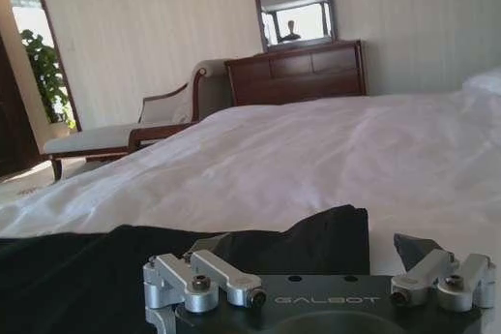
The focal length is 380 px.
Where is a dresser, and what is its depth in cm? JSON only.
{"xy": [317, 71], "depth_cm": 308.6}
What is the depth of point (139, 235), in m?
0.400
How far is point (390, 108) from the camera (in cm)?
104.1
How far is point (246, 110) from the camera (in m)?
1.514
